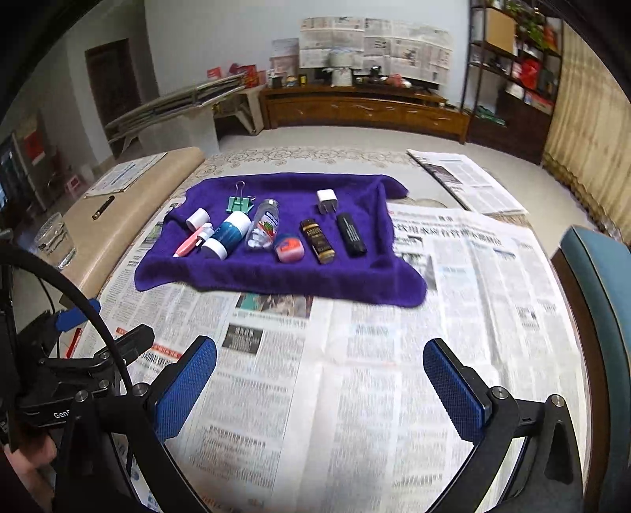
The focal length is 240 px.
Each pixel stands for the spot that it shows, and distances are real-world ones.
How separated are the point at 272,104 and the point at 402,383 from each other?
2230 millimetres

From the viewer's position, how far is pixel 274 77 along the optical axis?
5.264 feet

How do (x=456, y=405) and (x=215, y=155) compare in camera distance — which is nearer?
(x=456, y=405)

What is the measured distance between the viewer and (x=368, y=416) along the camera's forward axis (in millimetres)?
190

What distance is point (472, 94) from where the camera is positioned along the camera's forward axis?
156.3 cm

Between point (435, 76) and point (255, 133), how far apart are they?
167.4 cm

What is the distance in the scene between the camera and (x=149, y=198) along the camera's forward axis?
1.338ft

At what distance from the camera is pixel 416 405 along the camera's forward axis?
0.630 feet

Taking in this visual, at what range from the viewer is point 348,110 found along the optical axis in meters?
1.717

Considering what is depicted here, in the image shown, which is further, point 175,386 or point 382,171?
point 382,171

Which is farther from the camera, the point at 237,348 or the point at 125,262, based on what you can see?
the point at 125,262

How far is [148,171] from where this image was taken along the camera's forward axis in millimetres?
473

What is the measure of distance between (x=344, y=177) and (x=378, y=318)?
0.243 metres

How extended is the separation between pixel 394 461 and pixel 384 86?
7.114 feet

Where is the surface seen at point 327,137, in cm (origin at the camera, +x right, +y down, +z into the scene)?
(5.7, -101.4, 167.3)

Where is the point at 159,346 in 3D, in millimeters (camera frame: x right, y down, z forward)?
(-193, 92, 237)

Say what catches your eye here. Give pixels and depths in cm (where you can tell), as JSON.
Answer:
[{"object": "brown lighter", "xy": [318, 235], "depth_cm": 32.0}, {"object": "pen", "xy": [103, 206]}, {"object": "blue chair", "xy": [595, 284]}, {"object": "green binder clip", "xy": [239, 202], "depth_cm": 37.5}, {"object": "white charger", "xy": [327, 200], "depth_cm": 35.1}, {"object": "blue-and-white bottle", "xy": [228, 233], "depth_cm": 30.6}]

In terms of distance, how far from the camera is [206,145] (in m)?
1.432
